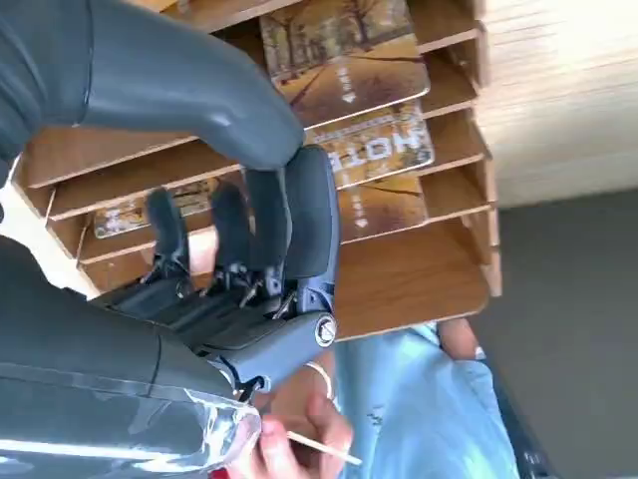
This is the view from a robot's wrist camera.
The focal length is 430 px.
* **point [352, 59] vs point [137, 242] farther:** point [137, 242]
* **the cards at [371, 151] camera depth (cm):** 18
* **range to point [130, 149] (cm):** 18
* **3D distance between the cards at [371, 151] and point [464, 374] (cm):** 77
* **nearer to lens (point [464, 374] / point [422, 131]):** point [422, 131]
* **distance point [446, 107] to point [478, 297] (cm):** 11
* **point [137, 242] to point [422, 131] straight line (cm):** 14
